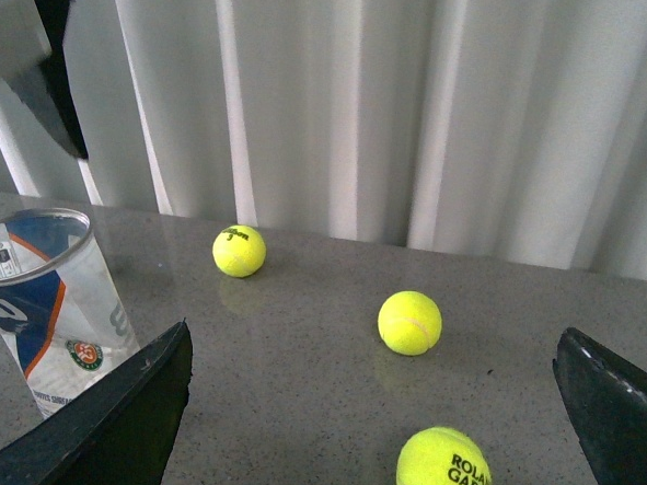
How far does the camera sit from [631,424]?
0.08m

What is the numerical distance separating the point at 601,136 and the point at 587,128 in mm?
19

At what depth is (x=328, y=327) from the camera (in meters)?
0.51

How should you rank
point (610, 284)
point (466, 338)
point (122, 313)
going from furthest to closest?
1. point (610, 284)
2. point (466, 338)
3. point (122, 313)

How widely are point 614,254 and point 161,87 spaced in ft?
2.33

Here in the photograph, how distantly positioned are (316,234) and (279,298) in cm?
16.5

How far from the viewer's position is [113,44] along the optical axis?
2.100 feet

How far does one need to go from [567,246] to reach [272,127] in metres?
0.46

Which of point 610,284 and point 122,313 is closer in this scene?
point 122,313

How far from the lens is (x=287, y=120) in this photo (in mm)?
637

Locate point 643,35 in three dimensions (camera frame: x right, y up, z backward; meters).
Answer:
(0.344, 0.223, -0.457)

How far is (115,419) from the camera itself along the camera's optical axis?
72 mm

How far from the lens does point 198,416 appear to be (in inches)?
15.93

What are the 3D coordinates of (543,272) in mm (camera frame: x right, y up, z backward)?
(313, -42, -612)

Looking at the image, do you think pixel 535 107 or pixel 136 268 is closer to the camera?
pixel 535 107

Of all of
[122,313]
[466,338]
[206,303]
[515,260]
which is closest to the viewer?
[122,313]

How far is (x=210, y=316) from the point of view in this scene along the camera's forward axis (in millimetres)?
524

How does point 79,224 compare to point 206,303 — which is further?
point 206,303

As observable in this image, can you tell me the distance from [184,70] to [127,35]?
84 mm

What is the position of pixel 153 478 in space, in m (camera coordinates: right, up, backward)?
(-0.033, -0.046, -0.086)

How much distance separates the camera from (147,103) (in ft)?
2.10

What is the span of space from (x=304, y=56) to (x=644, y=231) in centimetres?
52.8

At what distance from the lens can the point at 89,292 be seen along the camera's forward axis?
0.27 metres
